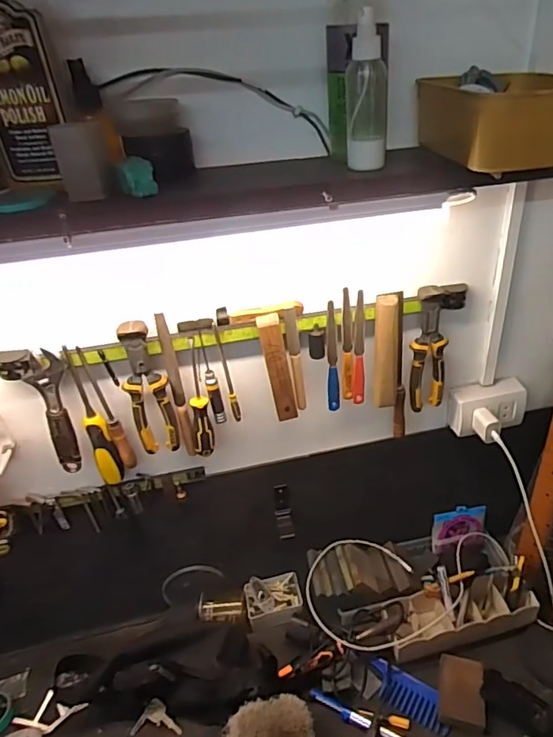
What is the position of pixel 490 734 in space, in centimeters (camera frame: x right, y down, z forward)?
(33.3, 56.9, 75.0)

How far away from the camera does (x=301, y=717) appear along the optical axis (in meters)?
0.760

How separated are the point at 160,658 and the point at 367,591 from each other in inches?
14.56

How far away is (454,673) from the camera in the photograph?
819mm

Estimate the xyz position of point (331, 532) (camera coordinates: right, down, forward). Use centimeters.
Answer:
(10.8, 31.6, 96.5)

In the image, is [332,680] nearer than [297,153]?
No

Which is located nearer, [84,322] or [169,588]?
[169,588]

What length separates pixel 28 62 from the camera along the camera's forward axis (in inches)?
19.05

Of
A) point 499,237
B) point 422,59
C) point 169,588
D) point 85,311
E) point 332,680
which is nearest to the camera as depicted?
point 422,59

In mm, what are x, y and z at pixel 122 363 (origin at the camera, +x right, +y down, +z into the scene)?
(-207, -6, 720)

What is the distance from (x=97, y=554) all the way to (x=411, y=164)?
804 millimetres

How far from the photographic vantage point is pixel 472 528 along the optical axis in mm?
1009

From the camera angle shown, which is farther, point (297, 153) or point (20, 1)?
point (297, 153)

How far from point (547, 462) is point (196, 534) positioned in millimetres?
645

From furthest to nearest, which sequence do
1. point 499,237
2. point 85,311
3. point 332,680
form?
1. point 85,311
2. point 332,680
3. point 499,237

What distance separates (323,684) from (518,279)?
738mm

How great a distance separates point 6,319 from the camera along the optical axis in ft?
3.122

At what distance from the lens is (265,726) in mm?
749

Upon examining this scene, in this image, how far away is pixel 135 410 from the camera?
0.738m

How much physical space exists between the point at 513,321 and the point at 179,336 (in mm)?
539

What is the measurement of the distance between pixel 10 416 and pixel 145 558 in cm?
36.5

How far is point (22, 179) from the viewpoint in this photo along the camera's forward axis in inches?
21.13

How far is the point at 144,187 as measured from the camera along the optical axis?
19.11 inches
